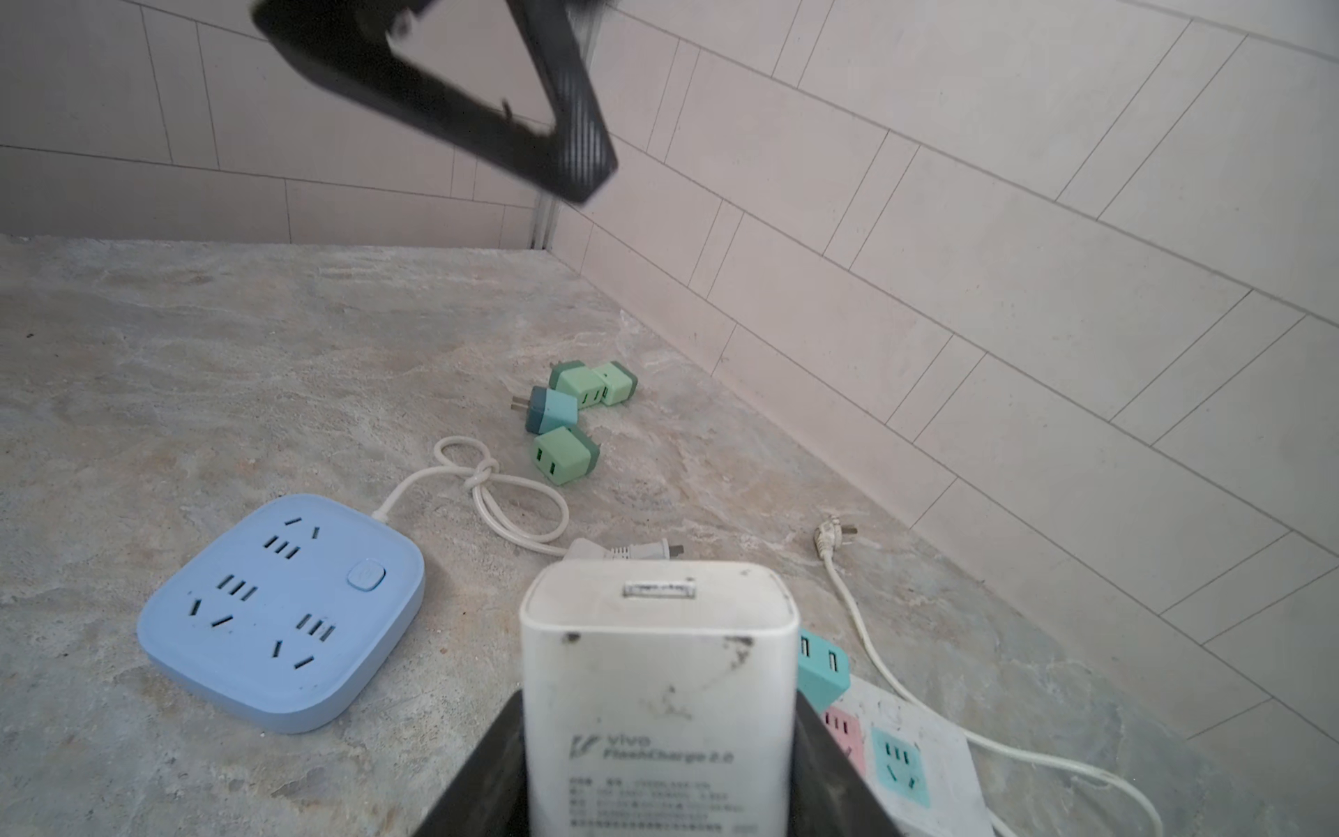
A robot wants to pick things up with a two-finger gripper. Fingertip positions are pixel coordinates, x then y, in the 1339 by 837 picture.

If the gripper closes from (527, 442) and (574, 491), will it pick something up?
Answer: Yes

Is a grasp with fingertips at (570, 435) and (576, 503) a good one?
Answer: No

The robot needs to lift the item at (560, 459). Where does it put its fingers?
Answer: [[536, 483], [604, 452]]

